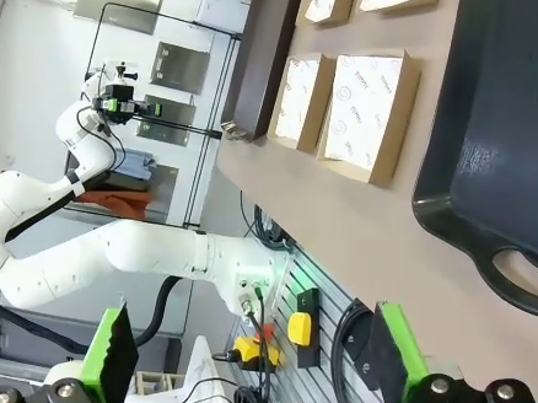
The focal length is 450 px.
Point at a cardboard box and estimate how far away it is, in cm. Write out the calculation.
Position in the image: (307, 81)
Edges: (289, 146), (315, 54)
Size in the image = √((315 − 289)² + (146 − 54)²) = 96 px
Real size ≈ 14.8 cm
Depth = focal length × real size ÷ size in the image = 450 × 14.8 ÷ 96 = 69.4 cm
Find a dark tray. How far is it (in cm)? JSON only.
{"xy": [528, 167], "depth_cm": 28.2}
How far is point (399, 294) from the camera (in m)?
0.405
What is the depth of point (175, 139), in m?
4.432
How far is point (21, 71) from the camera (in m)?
3.689
